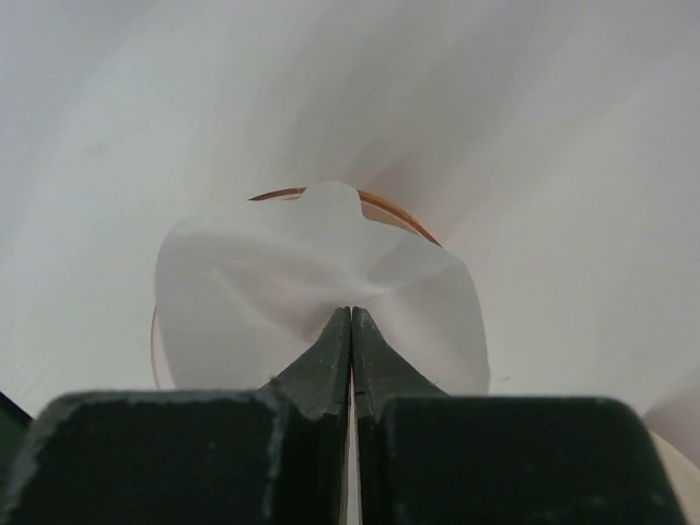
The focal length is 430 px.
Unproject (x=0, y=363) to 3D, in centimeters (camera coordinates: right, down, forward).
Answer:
(-31.9, 8.8, 38.1)

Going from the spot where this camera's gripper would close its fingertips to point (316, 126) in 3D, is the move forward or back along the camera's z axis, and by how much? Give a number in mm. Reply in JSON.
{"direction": "forward", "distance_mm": 194}

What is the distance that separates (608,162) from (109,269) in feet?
1.385

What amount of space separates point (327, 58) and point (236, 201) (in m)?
0.136

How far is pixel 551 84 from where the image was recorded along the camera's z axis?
332mm

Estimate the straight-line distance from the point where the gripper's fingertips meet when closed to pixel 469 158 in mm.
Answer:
237

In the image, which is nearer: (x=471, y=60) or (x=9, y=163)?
(x=471, y=60)

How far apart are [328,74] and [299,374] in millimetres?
306

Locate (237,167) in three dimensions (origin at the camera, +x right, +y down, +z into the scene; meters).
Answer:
(-0.096, -0.080, 0.350)

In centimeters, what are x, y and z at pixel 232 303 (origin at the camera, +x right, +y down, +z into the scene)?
(-4.1, 1.2, 14.2)

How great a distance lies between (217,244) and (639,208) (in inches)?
13.53

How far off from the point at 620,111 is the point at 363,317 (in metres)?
0.322

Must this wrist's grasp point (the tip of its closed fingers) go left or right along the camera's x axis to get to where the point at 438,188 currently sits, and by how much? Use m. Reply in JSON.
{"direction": "right", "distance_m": 0.068}

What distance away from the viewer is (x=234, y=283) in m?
0.140

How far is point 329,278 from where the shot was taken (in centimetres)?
14.0

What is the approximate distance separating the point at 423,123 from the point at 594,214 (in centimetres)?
15.6

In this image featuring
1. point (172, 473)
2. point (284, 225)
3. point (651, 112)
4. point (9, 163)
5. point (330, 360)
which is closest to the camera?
point (172, 473)

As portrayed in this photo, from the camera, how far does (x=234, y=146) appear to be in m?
0.348

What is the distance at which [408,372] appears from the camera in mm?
87

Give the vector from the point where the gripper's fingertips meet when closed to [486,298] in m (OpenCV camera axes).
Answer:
(0.110, 0.010, 0.205)

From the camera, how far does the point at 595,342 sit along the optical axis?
1.164 ft

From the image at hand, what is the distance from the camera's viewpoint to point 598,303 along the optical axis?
0.351 meters

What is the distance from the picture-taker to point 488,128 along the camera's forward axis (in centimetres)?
33.8

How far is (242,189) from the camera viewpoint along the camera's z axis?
352 millimetres

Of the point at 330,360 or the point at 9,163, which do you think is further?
the point at 9,163

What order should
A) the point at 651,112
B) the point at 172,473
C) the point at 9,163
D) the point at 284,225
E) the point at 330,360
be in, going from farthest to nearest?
the point at 9,163 > the point at 651,112 > the point at 284,225 > the point at 330,360 > the point at 172,473
